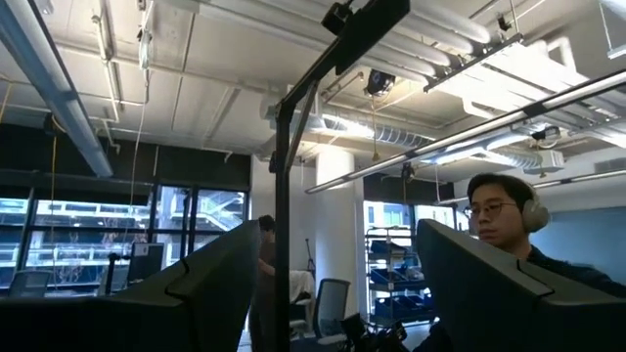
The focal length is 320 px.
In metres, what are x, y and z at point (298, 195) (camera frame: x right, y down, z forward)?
(-0.262, 0.258, 5.125)

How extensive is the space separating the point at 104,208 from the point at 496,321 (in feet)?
17.318

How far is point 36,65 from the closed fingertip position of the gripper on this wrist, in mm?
2185

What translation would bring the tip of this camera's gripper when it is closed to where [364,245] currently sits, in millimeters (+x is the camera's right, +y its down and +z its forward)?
(779, 1051, 4968)

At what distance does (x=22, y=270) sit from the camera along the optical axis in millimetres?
3837

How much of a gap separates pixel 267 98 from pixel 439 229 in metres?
3.291

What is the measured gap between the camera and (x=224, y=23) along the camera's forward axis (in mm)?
2494

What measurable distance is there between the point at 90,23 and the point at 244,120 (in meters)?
1.868

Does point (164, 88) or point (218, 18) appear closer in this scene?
point (218, 18)

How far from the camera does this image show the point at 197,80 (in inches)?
128.26

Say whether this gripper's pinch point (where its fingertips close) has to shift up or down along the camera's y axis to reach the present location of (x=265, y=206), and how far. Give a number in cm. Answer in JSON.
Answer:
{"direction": "down", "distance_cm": 41.3}

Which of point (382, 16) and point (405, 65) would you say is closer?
point (382, 16)

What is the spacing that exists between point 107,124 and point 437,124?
437.7 centimetres

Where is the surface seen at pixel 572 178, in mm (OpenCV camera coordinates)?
(3884, -10, 4723)

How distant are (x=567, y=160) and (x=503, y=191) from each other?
5261mm

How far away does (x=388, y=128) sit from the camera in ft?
12.356

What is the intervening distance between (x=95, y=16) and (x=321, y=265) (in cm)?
385.9

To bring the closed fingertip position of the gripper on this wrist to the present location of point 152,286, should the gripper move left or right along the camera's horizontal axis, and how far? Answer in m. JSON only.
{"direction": "left", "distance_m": 0.042}

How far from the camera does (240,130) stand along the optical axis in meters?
4.357

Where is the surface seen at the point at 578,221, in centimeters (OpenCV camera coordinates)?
(385.6, 62.0, 458.3)

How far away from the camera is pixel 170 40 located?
2.686 m

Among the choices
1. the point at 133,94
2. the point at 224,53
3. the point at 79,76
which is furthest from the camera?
the point at 133,94

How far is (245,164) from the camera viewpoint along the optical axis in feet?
17.169

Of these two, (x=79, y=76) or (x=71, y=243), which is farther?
(x=71, y=243)

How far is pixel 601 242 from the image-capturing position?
4.295 meters

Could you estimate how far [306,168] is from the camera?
209.00 inches

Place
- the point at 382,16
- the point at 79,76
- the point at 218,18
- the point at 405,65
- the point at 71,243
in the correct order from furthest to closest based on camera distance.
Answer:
1. the point at 71,243
2. the point at 79,76
3. the point at 405,65
4. the point at 218,18
5. the point at 382,16
